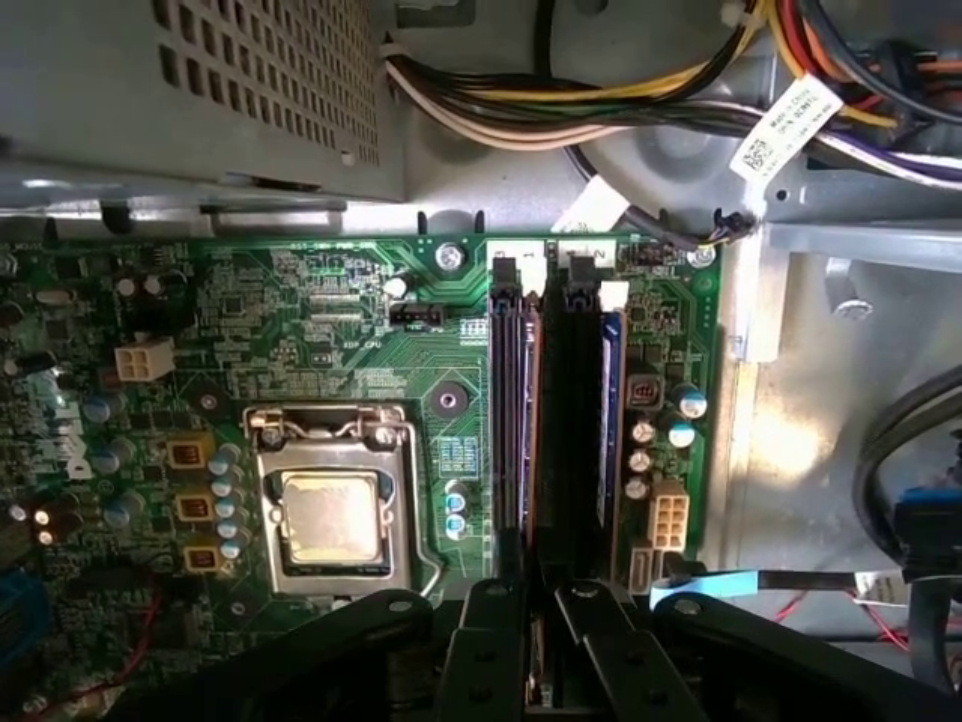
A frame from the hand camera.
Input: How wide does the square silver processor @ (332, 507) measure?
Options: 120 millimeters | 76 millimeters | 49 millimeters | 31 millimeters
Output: 31 millimeters
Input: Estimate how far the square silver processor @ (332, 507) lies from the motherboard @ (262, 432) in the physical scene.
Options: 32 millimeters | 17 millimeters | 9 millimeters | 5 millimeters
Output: 32 millimeters
